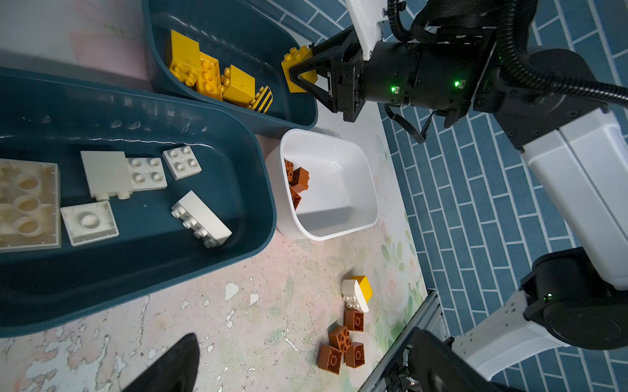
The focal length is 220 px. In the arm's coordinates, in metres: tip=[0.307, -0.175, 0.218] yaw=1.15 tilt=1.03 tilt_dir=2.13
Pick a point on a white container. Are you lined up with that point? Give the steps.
White container: at (337, 210)
Going straight down, the gripper lands at: (171, 312)
Gap right in the picture ~ 0.280 m
Gap up in the picture ~ 0.172 m
Picture right, in the arm's axes = (cos(yaw), sin(yaw)) = (cos(1.15), sin(1.15)) = (0.408, 0.913)
Picture up, in the arm's axes = (-sin(yaw), cos(yaw)) = (-0.913, 0.408)
Move = gap right * picture right + gap up * picture up = 0.280 * (0.408, 0.913) + 0.172 * (-0.913, 0.408) = (-0.043, 0.326) m
New position = tip + move = (0.307, -0.175) + (-0.043, 0.326) = (0.264, 0.151) m
Length of the move = sqrt((-0.043)**2 + 0.326**2) = 0.329 m
Lined up (within 0.02 m)? 0.329 >= 0.02, so no
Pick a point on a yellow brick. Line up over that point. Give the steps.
Yellow brick: at (297, 56)
Going straight down, the gripper lands at: (171, 312)
Gap right in the picture ~ 0.058 m
Gap up in the picture ~ 0.275 m
Picture right, in the arm's axes = (cos(yaw), sin(yaw)) = (cos(1.15), sin(1.15)) = (0.408, 0.913)
Picture up, in the arm's axes = (-sin(yaw), cos(yaw)) = (-0.913, 0.408)
Move = gap right * picture right + gap up * picture up = 0.058 * (0.408, 0.913) + 0.275 * (-0.913, 0.408) = (-0.227, 0.165) m
New position = tip + move = (0.307, -0.175) + (-0.227, 0.165) = (0.080, -0.010) m
Length of the move = sqrt((-0.227)**2 + 0.165**2) = 0.281 m
Lined up to begin with (within 0.02 m)? 0.281 >= 0.02, so no
